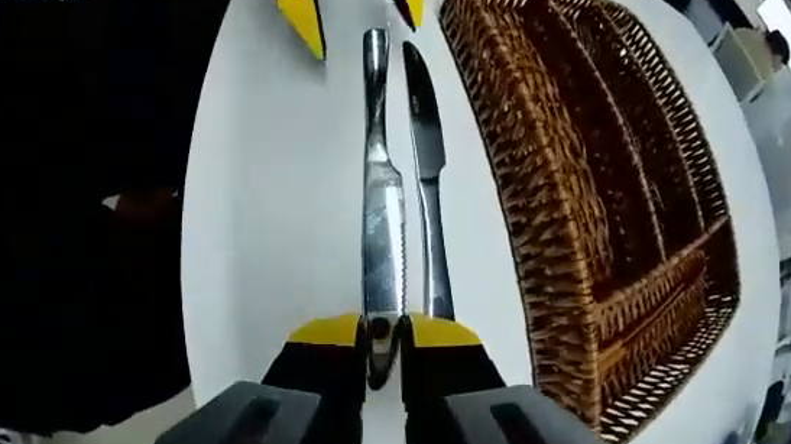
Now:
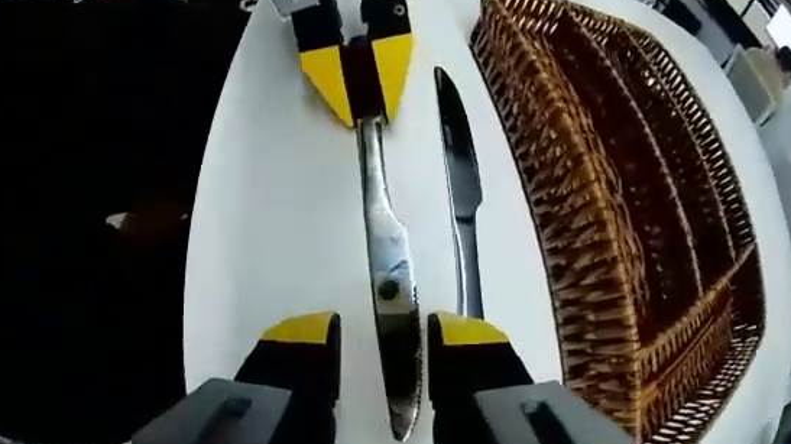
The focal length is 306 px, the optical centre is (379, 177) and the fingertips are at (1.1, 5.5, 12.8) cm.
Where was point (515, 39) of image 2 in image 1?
[478, 14]
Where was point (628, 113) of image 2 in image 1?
[592, 83]
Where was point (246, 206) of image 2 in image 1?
[235, 175]
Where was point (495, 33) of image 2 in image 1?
[460, 8]
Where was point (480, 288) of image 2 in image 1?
[444, 244]
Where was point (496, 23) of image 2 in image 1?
out of view
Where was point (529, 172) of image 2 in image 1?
[492, 137]
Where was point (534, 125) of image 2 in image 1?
[495, 93]
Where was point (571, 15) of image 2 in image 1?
out of view
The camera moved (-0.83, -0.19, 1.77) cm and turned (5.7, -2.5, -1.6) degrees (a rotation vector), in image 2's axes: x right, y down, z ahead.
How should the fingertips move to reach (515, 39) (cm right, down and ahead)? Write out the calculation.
Same point in image 1: (478, 14)
Lens distortion: too large to triangulate
Estimated depth ≈ 15.6 cm
Right of the camera ≈ 8.1 cm
Down from the camera ≈ -8.2 cm
From the fingertips = (right, down, depth) − fingertips = (8.1, -8.2, 15.6) − (1.1, 5.5, 12.8) = (7.0, -13.7, 2.8) cm
If I closed now, would that point be between the fingertips? no
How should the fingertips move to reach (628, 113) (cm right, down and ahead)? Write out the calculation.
Same point in image 1: (592, 83)
Lens distortion: too large to triangulate
Estimated depth ≈ 15.4 cm
Right of the camera ≈ 17.0 cm
Down from the camera ≈ -4.4 cm
From the fingertips = (right, down, depth) − fingertips = (17.0, -4.4, 15.4) − (1.1, 5.5, 12.8) = (15.9, -9.9, 2.6) cm
If I closed now, would that point be between the fingertips? no
